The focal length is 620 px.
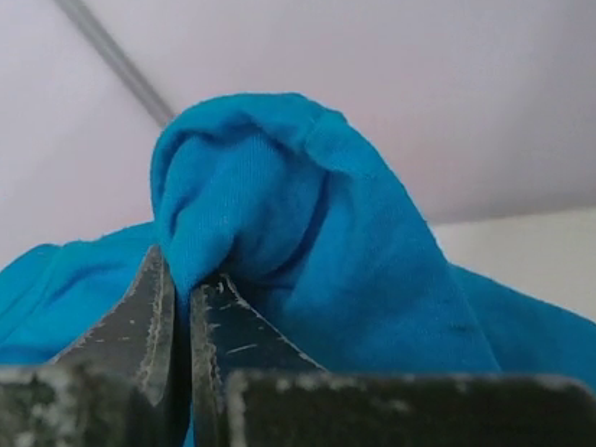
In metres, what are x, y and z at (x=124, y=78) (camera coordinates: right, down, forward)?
(-0.306, -0.256, 1.049)

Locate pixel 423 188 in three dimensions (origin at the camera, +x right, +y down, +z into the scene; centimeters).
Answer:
(18.1, -5.5, 97.6)

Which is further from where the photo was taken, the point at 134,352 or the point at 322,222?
the point at 322,222

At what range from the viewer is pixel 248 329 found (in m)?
0.093

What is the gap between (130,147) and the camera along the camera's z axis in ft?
3.518

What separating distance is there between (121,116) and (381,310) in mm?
1007

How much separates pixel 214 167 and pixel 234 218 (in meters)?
0.013

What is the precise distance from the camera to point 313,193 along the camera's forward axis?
132mm

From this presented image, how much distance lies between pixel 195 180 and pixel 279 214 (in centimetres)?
1.8

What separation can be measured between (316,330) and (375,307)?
13mm

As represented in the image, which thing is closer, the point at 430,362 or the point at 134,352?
the point at 134,352

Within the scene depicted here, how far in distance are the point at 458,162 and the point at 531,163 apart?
94 millimetres

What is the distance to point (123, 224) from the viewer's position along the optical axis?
1.044m

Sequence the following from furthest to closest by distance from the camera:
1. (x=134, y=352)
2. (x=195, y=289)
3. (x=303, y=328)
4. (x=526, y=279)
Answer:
1. (x=526, y=279)
2. (x=303, y=328)
3. (x=195, y=289)
4. (x=134, y=352)

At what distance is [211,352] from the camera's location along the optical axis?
83mm

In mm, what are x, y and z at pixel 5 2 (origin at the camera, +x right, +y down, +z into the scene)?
(-466, -354, 908)

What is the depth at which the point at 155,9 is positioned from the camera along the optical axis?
931mm

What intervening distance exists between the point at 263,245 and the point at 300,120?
0.027 meters

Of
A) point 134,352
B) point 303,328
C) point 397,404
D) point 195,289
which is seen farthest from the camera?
point 303,328

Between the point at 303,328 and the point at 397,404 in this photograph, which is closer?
the point at 397,404

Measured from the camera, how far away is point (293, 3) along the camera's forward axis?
0.833 m

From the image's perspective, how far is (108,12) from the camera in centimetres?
96.8

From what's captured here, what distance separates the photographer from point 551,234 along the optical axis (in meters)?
0.849
